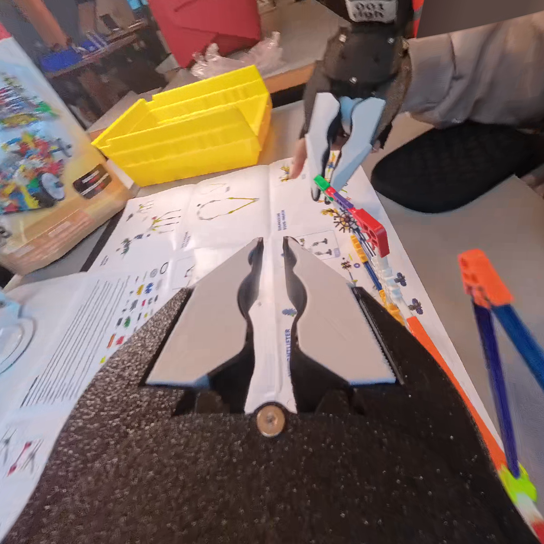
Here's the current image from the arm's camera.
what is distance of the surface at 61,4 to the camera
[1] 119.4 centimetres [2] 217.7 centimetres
2
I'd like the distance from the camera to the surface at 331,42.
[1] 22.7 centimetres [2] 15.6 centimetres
1
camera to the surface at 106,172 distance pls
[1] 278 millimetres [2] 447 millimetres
2
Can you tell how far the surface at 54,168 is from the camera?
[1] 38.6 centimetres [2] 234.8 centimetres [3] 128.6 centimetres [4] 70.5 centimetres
1
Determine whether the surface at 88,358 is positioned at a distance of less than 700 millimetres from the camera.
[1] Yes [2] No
1
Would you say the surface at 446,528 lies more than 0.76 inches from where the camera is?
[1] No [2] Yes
2
